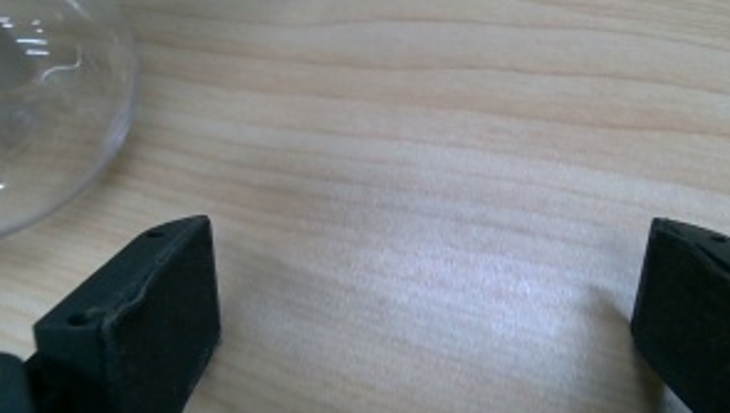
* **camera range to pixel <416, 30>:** 0.14 m
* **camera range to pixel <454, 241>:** 0.11 m
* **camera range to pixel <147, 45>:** 0.14 m
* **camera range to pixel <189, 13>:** 0.14 m
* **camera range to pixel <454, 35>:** 0.14 m
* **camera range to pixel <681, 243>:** 0.08 m
